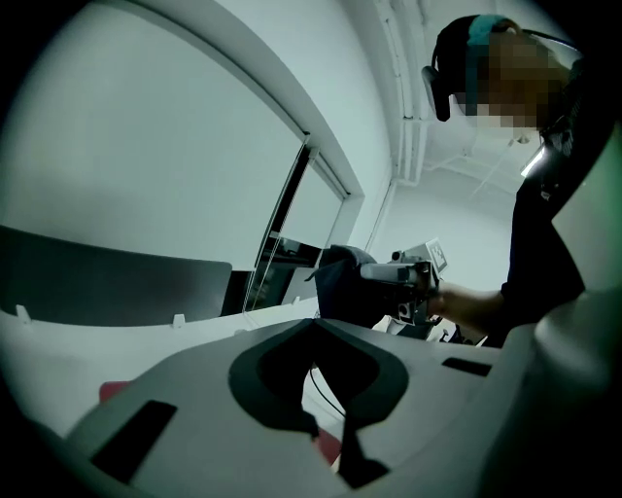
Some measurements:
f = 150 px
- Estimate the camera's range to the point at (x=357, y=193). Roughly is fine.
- About 1.34 m.
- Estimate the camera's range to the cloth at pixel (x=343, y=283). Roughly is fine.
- About 0.22 m.
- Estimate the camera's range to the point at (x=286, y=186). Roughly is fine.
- About 0.76 m.
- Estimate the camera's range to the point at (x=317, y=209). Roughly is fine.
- About 1.15 m.
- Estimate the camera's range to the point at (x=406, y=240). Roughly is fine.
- About 2.12 m.
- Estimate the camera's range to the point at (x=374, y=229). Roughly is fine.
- About 2.22 m.
